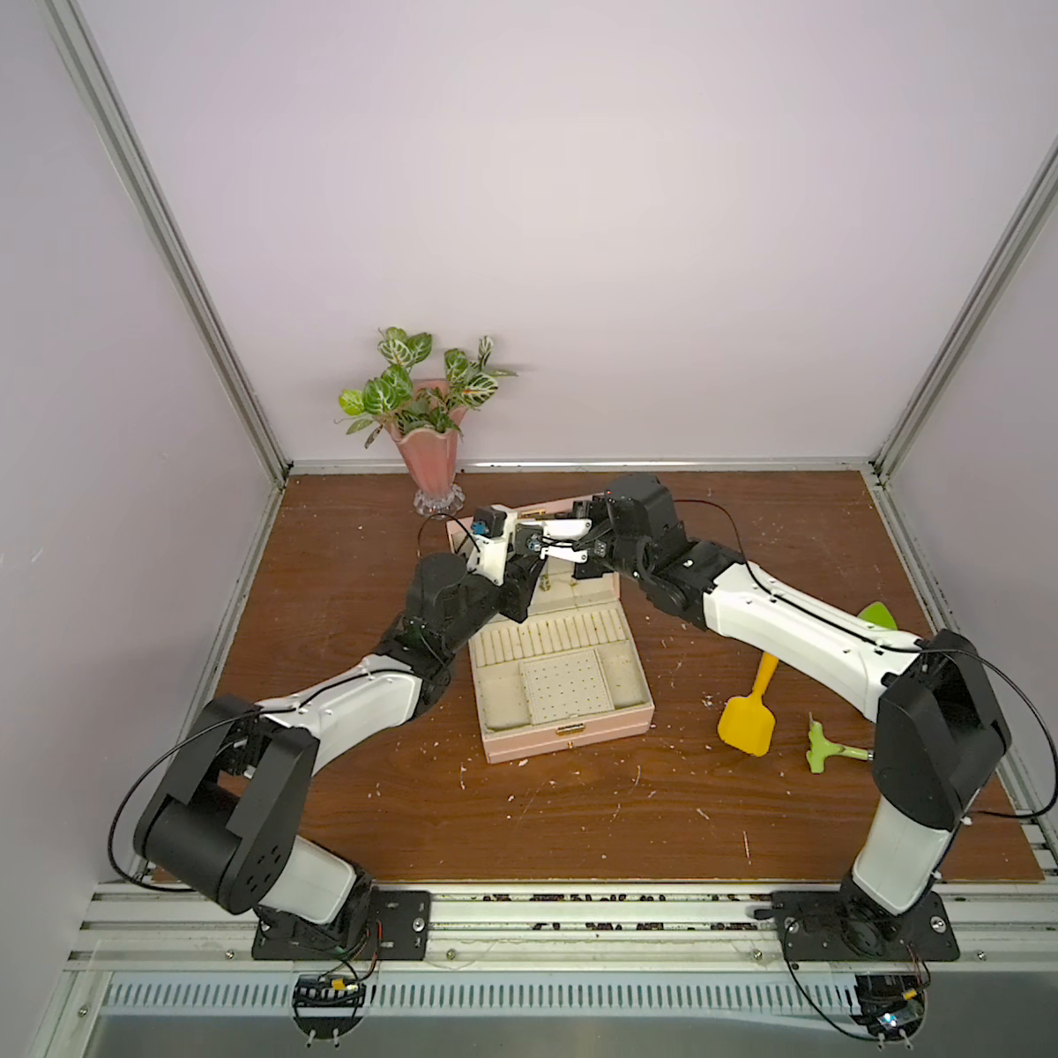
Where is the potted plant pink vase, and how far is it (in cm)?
(424, 417), 103.4 cm
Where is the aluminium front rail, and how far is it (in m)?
(485, 924), 0.769 m
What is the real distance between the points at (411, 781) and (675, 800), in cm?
35.5
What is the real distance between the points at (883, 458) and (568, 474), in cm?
61.6
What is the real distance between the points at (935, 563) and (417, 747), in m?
0.940
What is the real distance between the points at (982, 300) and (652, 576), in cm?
74.1
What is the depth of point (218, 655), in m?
1.040
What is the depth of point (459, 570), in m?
0.683
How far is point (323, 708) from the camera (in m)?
0.528
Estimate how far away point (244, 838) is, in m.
0.438
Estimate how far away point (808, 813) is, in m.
0.835
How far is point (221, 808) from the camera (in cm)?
46.1
